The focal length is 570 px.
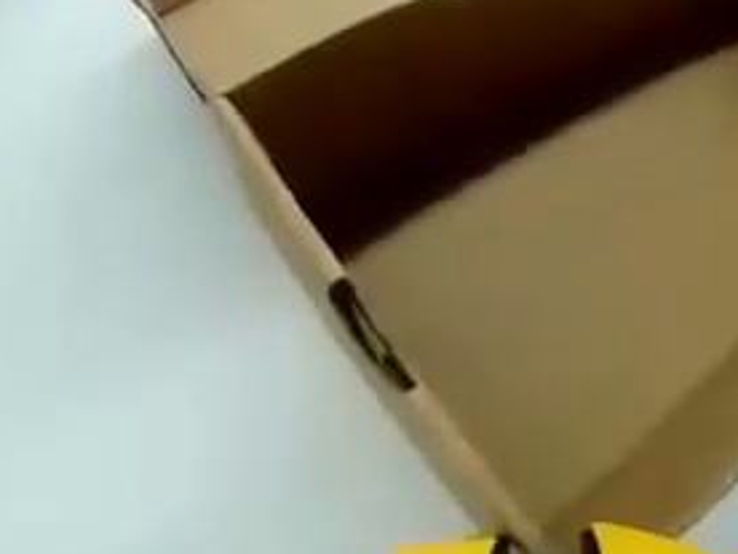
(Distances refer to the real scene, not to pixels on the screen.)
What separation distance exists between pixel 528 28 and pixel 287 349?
0.499 ft

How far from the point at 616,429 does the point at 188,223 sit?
0.188m

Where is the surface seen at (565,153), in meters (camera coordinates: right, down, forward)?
(0.084, -0.054, 0.231)

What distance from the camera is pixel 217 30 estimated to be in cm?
19.0

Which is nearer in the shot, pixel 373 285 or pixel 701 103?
pixel 373 285

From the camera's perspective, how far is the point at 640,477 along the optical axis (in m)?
0.150

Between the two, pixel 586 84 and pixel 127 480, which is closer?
pixel 127 480

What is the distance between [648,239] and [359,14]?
0.485 ft

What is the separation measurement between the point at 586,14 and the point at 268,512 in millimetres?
234

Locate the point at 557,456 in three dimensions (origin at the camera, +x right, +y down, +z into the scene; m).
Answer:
(0.064, 0.064, 0.185)

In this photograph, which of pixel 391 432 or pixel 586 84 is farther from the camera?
pixel 586 84

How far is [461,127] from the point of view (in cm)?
22.7

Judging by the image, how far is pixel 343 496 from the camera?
0.624 feet

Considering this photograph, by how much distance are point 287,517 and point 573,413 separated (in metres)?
0.111

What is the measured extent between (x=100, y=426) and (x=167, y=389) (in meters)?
0.035

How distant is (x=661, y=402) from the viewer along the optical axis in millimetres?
188

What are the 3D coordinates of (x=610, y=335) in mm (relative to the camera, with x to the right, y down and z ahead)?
(91, 23, 200)

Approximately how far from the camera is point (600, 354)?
19.8 centimetres

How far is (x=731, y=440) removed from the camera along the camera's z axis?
12.1 centimetres

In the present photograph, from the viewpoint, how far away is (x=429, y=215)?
222 millimetres

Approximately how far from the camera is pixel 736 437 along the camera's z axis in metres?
0.120
